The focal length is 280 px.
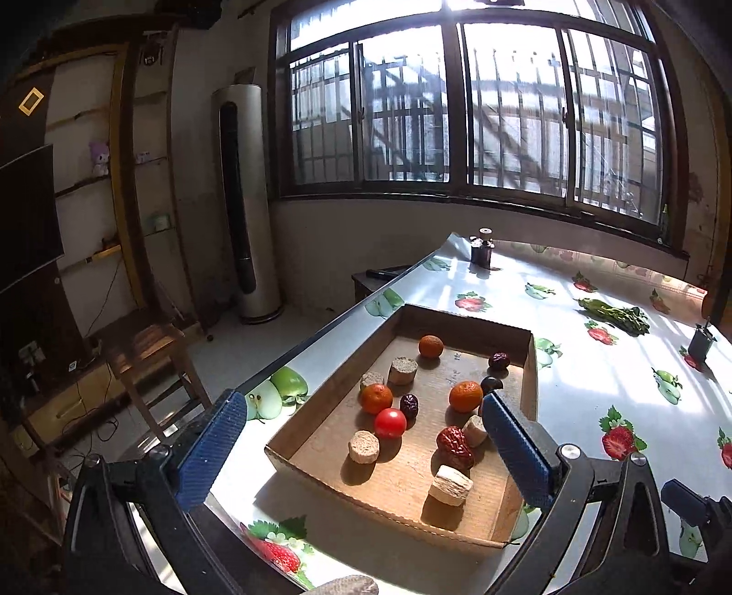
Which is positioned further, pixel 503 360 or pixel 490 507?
pixel 503 360

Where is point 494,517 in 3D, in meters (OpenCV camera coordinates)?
(0.104, 0.167, 0.161)

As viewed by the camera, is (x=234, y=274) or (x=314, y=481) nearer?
(x=314, y=481)

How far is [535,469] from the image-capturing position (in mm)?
60

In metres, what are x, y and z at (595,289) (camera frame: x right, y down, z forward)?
(0.591, -0.049, 0.540)

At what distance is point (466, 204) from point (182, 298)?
1.845 meters

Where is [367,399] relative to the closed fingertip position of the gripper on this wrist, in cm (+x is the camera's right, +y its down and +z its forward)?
(0.2, 5.5, 13.8)

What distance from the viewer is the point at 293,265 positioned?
203.4 centimetres

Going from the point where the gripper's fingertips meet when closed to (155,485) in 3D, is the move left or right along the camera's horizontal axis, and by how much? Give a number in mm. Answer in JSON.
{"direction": "left", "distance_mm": 52}

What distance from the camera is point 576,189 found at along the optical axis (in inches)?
40.11

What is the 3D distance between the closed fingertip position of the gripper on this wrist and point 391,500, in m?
0.136

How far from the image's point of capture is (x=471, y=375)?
0.320 meters

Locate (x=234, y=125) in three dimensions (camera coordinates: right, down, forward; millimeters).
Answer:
(-815, -1149, 1353)

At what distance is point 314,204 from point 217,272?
0.843 meters

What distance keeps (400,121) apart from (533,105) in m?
0.779

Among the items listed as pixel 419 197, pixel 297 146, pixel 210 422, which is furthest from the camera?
pixel 297 146

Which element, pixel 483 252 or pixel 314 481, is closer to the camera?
pixel 314 481

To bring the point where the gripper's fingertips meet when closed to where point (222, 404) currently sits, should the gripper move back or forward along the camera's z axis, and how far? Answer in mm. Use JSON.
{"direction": "back", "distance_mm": 45}

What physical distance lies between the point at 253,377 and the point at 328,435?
0.142m

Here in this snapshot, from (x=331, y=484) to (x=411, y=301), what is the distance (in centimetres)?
36.2

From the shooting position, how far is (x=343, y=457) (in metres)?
0.230

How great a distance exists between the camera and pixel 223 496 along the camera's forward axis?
0.592 feet

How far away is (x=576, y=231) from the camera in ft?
3.316

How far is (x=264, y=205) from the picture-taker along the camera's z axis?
1.749m

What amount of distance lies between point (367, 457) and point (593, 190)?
154.2cm

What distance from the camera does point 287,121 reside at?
1696mm

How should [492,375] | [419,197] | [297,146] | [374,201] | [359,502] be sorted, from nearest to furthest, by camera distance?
1. [359,502]
2. [492,375]
3. [419,197]
4. [374,201]
5. [297,146]
